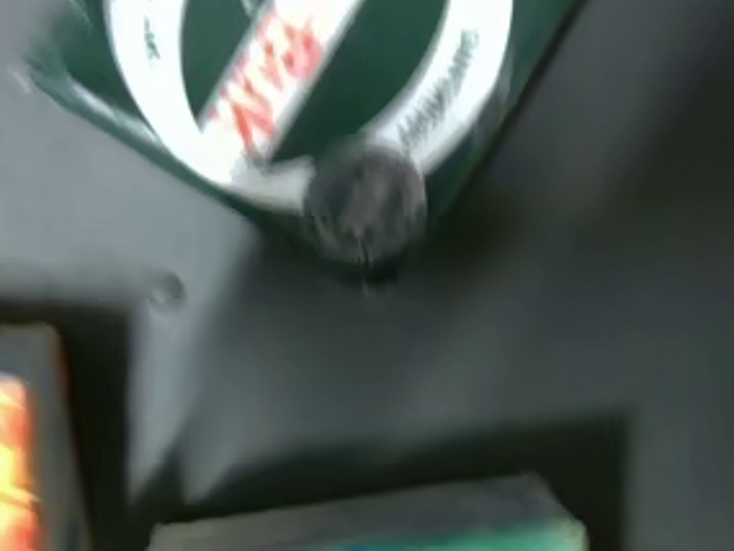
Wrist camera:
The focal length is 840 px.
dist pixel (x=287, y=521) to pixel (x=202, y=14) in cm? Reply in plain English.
About 9 centimetres apart.
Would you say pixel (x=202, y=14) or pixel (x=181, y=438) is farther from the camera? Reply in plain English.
Pixel (x=181, y=438) sits farther back.
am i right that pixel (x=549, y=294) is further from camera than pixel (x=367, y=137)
yes
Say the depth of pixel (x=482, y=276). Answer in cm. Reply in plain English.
Pixel (x=482, y=276) sits about 15 centimetres away.
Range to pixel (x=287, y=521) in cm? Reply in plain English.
15 centimetres, roughly.
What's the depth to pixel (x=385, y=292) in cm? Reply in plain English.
15 centimetres, roughly.
